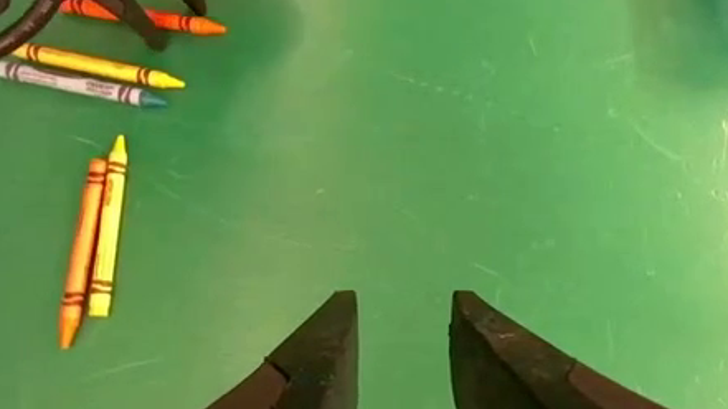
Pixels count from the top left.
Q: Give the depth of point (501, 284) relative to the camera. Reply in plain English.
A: Its depth is about 10.5 inches.
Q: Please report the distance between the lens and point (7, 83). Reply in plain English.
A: Roughly 11.3 inches from the viewpoint.
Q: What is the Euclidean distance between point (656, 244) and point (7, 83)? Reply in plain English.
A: The distance is about 13.9 inches.
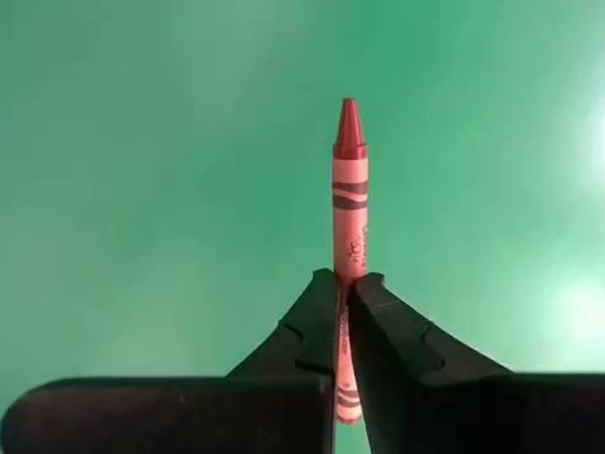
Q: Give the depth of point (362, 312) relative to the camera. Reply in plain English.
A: Its depth is about 3.4 inches.
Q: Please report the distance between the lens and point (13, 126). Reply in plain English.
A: Roughly 6.3 inches from the viewpoint.
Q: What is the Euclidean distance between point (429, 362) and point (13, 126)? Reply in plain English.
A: The distance is about 6.8 inches.
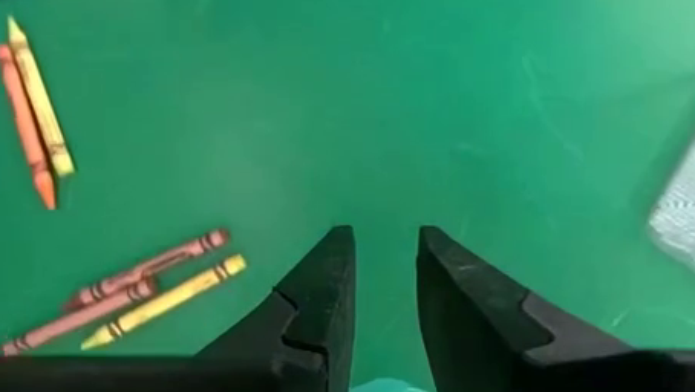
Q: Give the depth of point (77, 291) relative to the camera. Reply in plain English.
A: Its depth is about 10.3 inches.
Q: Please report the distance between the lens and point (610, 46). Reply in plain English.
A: Roughly 11.1 inches from the viewpoint.
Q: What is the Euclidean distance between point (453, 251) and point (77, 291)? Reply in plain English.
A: The distance is about 9.3 inches.
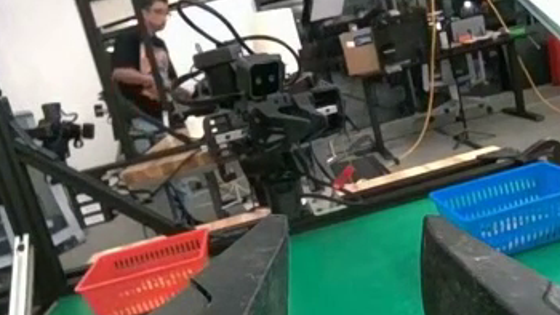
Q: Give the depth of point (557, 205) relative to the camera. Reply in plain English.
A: Its depth is about 20.0 inches.
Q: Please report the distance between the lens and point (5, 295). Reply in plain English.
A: Roughly 31.3 inches from the viewpoint.
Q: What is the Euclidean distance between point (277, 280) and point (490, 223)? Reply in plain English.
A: The distance is about 18.9 inches.
